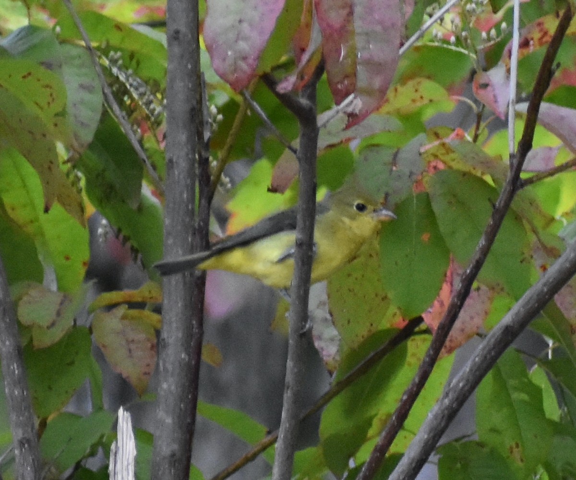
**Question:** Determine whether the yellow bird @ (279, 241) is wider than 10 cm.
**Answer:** No.

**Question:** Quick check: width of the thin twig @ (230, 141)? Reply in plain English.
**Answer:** Best guess: 0.5 cm.

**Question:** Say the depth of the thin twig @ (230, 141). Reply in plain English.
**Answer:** 67.7 cm from the camera.

